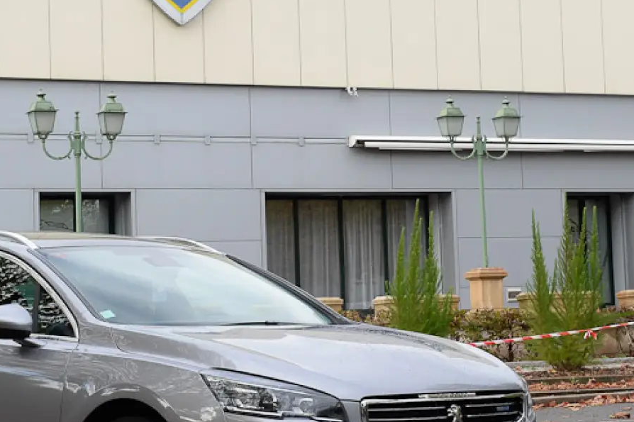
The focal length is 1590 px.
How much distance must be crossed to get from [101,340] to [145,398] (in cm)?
48

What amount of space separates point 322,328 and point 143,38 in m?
27.0

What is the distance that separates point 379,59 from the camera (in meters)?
36.0

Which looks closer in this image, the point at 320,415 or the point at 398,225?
the point at 320,415

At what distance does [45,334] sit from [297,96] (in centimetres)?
2812

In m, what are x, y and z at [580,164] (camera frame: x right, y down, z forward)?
(6.32, -1.12, 38.01)

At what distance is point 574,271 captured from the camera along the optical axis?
2127cm

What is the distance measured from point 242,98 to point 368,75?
3.12 m

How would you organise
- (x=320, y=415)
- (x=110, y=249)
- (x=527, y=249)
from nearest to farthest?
(x=320, y=415) < (x=110, y=249) < (x=527, y=249)

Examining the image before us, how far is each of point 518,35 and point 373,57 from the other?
3.90 meters

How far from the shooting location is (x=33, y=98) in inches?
1303

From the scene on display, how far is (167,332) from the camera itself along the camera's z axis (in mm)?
6993

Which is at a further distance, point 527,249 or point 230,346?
point 527,249

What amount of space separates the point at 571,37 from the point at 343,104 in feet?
20.5

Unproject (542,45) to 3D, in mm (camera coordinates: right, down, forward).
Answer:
(5388, -3970, 37826)

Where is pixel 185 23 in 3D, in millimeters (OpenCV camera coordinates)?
(-2840, -4058, 34241)

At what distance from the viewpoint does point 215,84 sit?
34.5 meters

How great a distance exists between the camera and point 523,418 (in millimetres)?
7047

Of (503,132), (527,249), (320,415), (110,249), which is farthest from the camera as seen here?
(527,249)

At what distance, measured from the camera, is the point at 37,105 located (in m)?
28.9

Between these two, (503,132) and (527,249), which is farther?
(527,249)

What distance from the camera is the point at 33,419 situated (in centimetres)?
723

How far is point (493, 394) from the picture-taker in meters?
6.92
